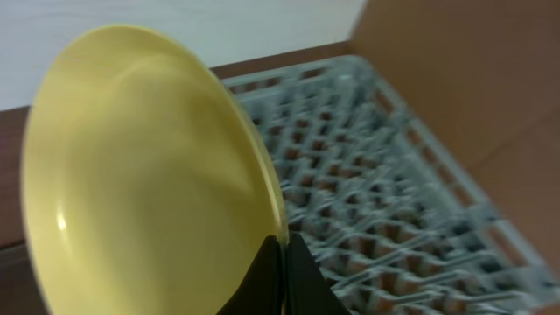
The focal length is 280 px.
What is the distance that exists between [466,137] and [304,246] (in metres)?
0.58

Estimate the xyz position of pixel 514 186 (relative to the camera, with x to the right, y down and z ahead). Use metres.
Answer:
(0.418, 0.054, 0.496)

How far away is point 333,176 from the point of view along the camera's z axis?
47.1cm

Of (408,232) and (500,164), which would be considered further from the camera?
(500,164)

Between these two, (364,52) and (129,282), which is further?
(364,52)

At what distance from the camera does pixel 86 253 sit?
0.552ft

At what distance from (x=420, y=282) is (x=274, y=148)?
29.5 cm

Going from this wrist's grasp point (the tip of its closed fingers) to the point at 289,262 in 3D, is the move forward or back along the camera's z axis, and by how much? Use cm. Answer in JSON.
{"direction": "back", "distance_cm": 2.2}

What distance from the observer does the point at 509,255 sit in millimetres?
392

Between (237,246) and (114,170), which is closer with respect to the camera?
(237,246)

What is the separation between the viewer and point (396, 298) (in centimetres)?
38.6

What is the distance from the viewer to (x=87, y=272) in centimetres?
16.6

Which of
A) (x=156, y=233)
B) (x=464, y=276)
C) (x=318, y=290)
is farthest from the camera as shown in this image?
(x=464, y=276)

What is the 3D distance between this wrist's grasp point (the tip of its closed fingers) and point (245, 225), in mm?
33

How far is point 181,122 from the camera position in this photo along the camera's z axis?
13.8 cm

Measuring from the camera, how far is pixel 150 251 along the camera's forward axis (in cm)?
15.4

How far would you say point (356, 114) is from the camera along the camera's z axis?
0.52m

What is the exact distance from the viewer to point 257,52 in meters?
0.59

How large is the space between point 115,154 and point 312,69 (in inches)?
15.84

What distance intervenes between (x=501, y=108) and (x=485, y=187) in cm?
15.8

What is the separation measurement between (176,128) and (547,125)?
54.6 cm

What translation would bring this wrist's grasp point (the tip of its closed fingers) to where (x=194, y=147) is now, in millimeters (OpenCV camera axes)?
(-40, -39, 43)

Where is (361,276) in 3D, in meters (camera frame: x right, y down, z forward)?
(0.116, 0.167, 0.390)

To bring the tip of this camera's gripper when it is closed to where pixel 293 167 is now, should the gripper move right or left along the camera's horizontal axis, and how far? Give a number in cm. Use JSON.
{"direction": "right", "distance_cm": 2.6}

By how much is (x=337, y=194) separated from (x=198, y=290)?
0.34 metres

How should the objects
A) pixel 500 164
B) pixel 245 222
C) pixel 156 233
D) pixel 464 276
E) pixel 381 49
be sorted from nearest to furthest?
pixel 245 222
pixel 156 233
pixel 464 276
pixel 500 164
pixel 381 49

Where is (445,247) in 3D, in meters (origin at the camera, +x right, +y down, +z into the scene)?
(0.264, 0.143, 0.441)
